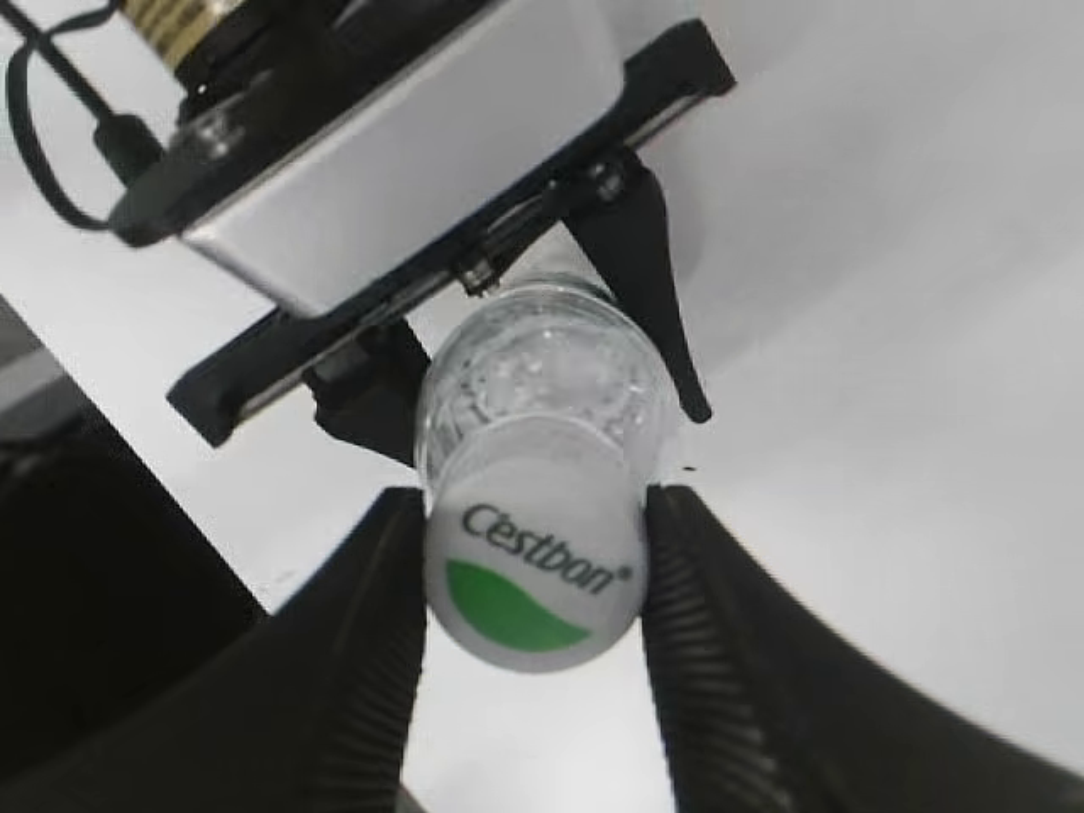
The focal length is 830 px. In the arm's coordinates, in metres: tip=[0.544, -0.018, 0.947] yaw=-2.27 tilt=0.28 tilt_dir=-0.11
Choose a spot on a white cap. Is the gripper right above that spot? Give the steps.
White cap: at (537, 568)
Going straight down, the gripper lands at: (538, 549)
Gap right in the picture ≈ 0.002 m
Gap up in the picture ≈ 0.003 m
Picture right, in the arm's axes = (cos(yaw), sin(yaw)) = (cos(-2.27), sin(-2.27)) = (-0.644, -0.765)
Picture up, in the arm's axes = (-sin(yaw), cos(yaw)) = (0.765, -0.644)
Move = gap right × picture right + gap up × picture up = 0.002 × (-0.644, -0.765) + 0.003 × (0.765, -0.644) = (0.001, -0.003) m
Goal = tip + move = (0.544, -0.018) + (0.001, -0.003) = (0.545, -0.021) m
Distance to move = √(0.001² + (-0.003)²) = 0.003 m
Lined up (within 0.02 m)? 0.003 < 0.02, so yes
